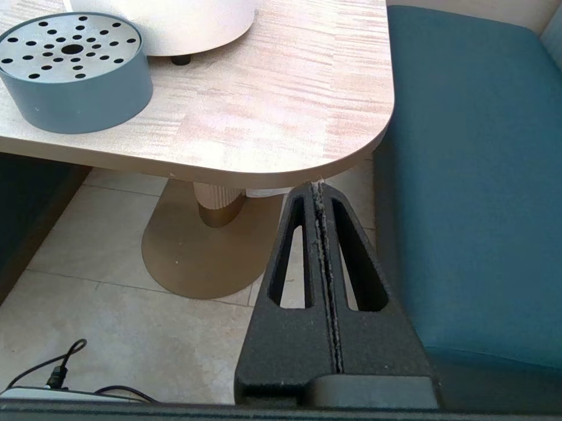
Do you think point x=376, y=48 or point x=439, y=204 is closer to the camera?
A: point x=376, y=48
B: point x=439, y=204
A
